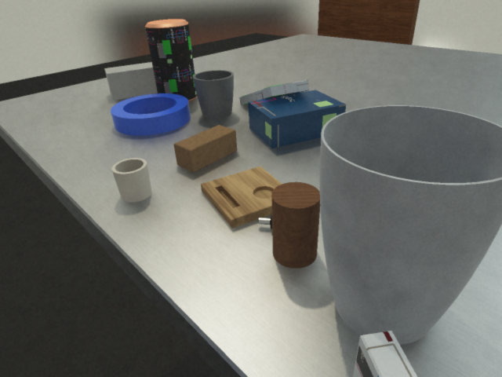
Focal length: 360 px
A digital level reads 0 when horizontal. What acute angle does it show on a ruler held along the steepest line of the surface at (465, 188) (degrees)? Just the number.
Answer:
89
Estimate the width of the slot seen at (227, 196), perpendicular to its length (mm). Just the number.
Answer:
7
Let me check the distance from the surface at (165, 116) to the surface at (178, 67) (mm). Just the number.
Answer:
121
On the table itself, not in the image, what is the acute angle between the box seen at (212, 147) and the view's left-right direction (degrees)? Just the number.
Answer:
48
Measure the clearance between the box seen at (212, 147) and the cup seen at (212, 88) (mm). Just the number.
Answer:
89
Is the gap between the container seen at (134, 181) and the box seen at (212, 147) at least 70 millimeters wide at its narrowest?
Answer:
nope
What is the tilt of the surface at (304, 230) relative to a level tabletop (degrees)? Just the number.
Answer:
90
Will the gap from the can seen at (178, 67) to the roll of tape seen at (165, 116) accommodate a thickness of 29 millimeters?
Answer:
nope
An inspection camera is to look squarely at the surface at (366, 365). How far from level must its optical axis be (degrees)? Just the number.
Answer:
0
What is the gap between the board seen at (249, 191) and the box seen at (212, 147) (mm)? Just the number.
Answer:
40
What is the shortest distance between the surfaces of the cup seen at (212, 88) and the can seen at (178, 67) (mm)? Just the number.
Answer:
47
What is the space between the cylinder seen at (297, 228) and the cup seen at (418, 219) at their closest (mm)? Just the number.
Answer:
14
